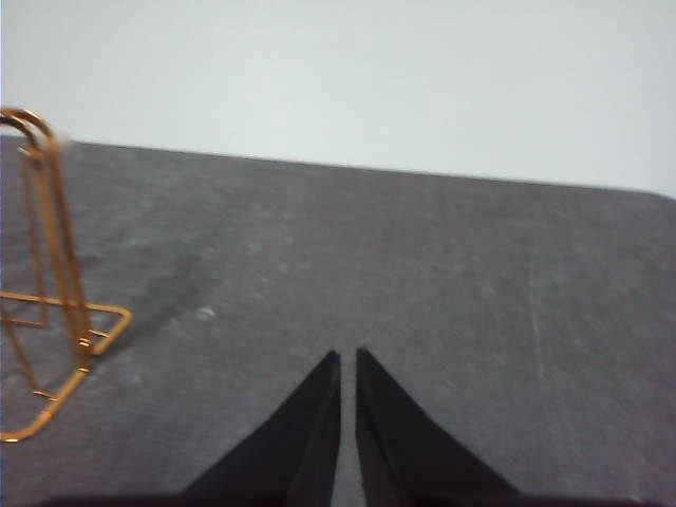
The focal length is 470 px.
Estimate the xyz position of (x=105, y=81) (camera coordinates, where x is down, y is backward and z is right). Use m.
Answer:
(-0.251, -0.704, -0.355)

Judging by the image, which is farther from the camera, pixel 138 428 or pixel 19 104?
pixel 19 104

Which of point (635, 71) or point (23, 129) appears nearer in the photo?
point (23, 129)

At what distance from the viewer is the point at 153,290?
410 millimetres

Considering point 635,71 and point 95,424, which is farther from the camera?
point 635,71

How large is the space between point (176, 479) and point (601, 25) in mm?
684

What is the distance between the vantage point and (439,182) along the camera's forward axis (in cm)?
69.1

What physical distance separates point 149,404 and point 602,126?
0.663 meters

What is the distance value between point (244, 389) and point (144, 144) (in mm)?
551

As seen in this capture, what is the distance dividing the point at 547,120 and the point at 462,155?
4.87 inches

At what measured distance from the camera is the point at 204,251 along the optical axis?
47.4 cm

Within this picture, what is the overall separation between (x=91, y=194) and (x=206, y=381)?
360mm

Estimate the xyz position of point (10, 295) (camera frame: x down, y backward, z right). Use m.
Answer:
(0.035, -0.387, -0.272)

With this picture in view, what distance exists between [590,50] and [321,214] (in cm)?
41.7

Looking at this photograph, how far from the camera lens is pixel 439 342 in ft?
1.235

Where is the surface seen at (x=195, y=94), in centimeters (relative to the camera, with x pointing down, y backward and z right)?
(-23.1, -70.1, -22.1)

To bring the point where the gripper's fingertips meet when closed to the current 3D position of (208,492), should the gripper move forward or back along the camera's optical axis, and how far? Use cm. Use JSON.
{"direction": "back", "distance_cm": 5.7}

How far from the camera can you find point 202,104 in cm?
70.7

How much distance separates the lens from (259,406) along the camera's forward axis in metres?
0.309

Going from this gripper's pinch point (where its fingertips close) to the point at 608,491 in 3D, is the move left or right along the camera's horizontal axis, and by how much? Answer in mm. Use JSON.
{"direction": "right", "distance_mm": 148}

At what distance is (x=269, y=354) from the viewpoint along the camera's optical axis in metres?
0.351

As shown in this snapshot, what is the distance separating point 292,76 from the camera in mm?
678

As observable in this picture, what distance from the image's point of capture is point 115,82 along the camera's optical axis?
704mm

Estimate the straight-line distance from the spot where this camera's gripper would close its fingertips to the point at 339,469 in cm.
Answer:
17.5

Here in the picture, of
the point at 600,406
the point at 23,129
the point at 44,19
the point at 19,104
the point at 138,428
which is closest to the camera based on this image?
the point at 23,129

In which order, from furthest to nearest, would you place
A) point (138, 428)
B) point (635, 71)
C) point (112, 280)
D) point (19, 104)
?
point (19, 104), point (635, 71), point (112, 280), point (138, 428)

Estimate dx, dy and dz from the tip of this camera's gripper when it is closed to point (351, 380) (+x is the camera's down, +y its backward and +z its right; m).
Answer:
(0.061, -0.211, 0.002)
